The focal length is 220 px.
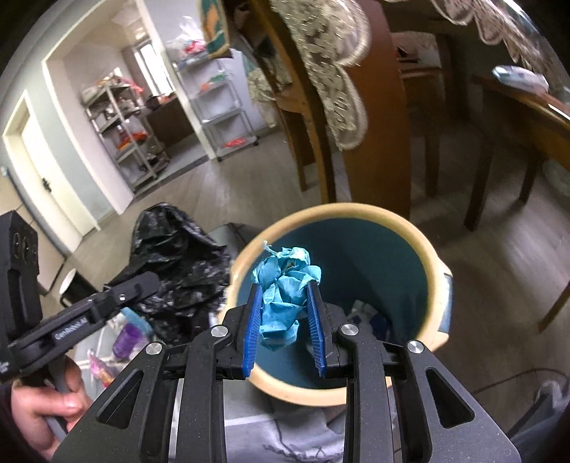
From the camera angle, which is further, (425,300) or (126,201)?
(126,201)

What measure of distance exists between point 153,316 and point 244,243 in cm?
28.2

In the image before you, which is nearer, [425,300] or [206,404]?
[206,404]

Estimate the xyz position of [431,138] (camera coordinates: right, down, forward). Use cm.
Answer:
(41.9, -28.0, 48.5)

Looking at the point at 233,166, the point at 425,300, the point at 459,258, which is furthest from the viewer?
the point at 233,166

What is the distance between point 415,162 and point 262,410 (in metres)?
0.950

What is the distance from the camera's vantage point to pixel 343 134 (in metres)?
0.315

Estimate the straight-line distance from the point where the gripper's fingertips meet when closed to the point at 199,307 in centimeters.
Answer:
7.4

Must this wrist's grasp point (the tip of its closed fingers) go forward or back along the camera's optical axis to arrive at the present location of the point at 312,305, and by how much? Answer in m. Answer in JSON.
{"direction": "back", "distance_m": 0.030}

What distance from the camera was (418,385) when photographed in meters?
0.046

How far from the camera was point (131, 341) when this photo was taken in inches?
9.24

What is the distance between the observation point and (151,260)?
15.3 cm

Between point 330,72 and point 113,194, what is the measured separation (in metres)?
2.312

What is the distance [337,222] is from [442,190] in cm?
57.4

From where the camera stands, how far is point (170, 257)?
0.160 m

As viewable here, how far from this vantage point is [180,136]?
2.982m

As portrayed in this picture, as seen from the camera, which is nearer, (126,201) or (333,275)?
(333,275)

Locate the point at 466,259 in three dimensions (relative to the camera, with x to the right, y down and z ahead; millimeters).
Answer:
(461, 62, 415)

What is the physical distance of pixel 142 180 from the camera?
202.2 centimetres

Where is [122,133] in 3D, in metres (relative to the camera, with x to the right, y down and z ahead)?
(-1.976, -1.231, 1.891)

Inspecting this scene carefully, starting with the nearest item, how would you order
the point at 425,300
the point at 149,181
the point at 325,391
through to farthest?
1. the point at 325,391
2. the point at 425,300
3. the point at 149,181

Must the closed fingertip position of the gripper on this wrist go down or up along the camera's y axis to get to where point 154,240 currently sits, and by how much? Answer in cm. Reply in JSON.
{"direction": "up", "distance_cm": 3.2}

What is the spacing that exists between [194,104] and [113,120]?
1.120m

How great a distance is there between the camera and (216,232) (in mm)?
423

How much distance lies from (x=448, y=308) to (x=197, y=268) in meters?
0.227

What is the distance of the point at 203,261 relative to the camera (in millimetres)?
169

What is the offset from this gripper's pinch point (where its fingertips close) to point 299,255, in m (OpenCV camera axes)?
(0.008, -0.023, 0.021)
